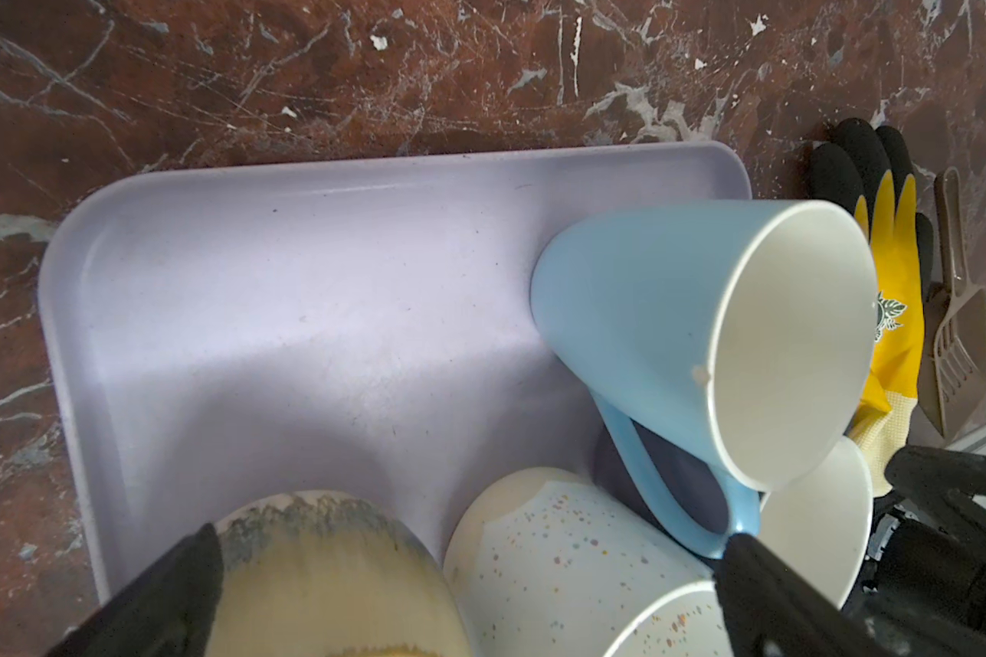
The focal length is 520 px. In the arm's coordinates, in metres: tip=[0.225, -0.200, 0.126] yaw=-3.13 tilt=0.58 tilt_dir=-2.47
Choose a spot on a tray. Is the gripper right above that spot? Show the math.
Tray: at (288, 324)
Where the gripper would land: (319, 378)
Offset right in the picture ~ -0.011 m
Offset up in the picture ~ 0.021 m
Picture right, in the arm's axes = (cos(yaw), sin(yaw)) = (cos(-3.13), sin(-3.13)) = (-1.000, -0.012)
Picture up, in the arm's axes = (-sin(yaw), cos(yaw)) = (0.012, -1.000)
Move = offset right * picture right + offset up * picture up = -0.011 * (-1.000, -0.012) + 0.021 * (0.012, -1.000) = (0.011, -0.021) m
New position = tip + move = (0.225, -0.200) + (0.011, -0.021) = (0.236, -0.221) m
Length of the move = sqrt(0.011**2 + (-0.021)**2) = 0.024 m
Lined up (within 0.02 m)? 0.024 >= 0.02, so no
